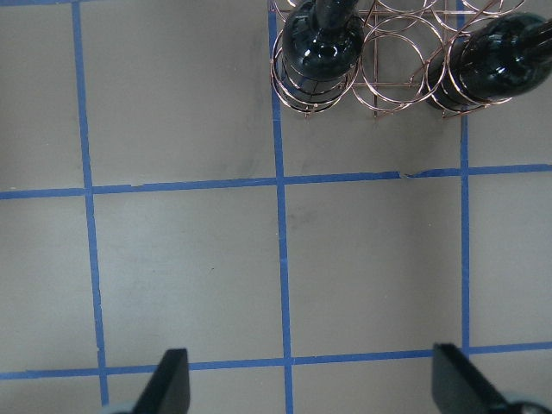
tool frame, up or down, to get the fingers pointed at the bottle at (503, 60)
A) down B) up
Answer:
B
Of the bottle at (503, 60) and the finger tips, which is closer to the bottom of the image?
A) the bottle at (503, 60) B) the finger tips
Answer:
B
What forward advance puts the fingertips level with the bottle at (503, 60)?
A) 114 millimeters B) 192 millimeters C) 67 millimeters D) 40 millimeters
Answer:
B
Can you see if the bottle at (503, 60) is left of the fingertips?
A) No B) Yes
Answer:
A
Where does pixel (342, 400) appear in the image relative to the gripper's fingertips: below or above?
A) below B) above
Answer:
A
